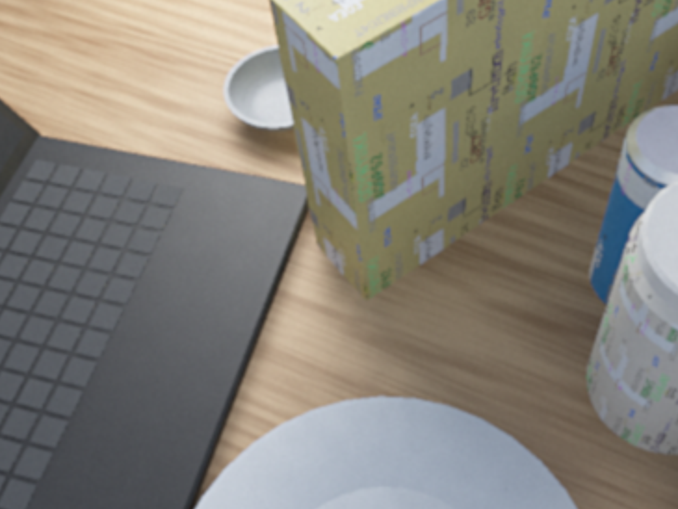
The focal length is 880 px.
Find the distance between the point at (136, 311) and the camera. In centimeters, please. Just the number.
54.5
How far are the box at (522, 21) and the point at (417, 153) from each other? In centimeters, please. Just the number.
8.6
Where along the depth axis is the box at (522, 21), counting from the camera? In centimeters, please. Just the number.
44.1
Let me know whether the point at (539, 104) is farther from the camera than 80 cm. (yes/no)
no
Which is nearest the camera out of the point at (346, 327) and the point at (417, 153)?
point at (417, 153)
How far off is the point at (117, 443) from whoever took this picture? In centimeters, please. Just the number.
49.8
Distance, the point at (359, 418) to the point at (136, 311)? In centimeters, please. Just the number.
15.6
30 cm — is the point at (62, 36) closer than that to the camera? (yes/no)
no
